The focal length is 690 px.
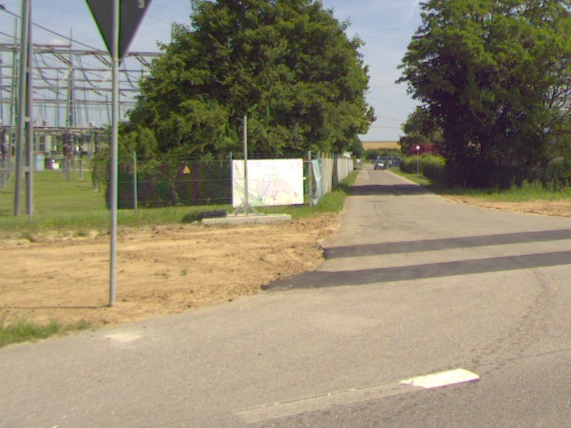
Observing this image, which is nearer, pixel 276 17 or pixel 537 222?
pixel 537 222

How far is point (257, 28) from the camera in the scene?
36090mm

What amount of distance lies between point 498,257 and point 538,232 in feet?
14.8

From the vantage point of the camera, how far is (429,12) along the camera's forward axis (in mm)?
41902

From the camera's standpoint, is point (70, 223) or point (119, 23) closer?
point (119, 23)

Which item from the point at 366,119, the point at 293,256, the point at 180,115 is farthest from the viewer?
the point at 366,119

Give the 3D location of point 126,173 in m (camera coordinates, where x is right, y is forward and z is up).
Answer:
(-7.80, 36.38, 2.04)

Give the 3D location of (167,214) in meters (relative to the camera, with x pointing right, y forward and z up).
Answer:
(-3.36, 21.13, 0.02)

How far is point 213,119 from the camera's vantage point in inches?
1338

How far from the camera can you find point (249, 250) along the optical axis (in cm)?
1264

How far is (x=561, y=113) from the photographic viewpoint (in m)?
37.8

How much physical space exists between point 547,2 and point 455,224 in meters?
25.6

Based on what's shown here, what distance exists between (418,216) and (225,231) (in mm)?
5744

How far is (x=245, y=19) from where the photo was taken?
37213 mm

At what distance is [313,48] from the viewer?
39406mm

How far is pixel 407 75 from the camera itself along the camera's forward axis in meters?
44.2

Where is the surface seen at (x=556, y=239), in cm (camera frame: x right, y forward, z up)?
(535, 1311, -55)

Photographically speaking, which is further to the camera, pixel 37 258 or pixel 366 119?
pixel 366 119

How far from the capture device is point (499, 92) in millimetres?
36195

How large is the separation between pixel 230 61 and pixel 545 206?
64.6 ft

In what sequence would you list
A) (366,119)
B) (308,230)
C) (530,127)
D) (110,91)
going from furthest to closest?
(366,119), (530,127), (308,230), (110,91)

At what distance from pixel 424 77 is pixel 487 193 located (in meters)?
12.4

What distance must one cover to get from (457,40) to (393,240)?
23444mm
